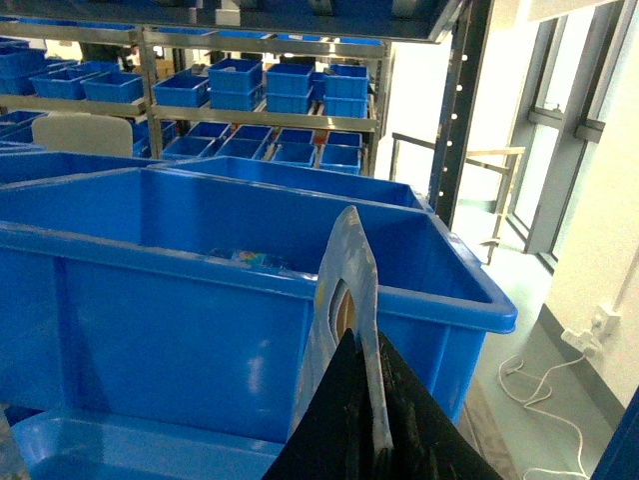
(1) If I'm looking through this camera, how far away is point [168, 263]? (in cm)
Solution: about 27.5 cm
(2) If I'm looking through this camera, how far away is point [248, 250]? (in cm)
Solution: about 63.8 cm
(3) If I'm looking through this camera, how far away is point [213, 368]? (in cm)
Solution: about 30.4 cm
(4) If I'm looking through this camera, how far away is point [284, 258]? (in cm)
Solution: about 63.5 cm
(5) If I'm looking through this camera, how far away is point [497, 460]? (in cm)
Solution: about 35.6 cm
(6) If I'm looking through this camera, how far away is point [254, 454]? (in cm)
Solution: about 30.8 cm
